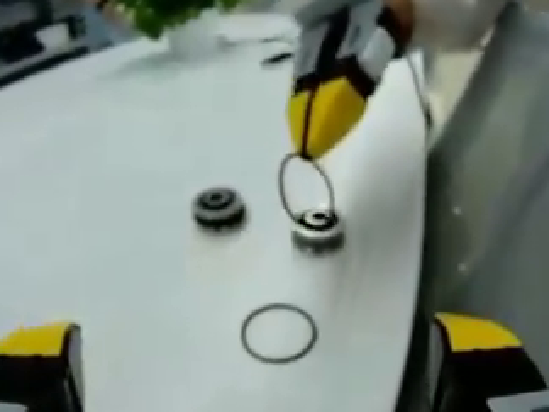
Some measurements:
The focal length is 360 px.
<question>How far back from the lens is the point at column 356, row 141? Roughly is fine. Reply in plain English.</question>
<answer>Roughly 413 millimetres from the viewpoint.</answer>
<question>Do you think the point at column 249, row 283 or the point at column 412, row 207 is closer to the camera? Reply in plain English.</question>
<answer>Looks like the point at column 249, row 283.</answer>
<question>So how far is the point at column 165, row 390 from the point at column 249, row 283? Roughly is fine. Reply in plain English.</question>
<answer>Looks like 94 millimetres.</answer>
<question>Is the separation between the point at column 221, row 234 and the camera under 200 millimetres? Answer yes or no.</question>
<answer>No.</answer>
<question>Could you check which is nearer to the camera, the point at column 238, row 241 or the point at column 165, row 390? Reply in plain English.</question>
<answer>It's the point at column 165, row 390.</answer>
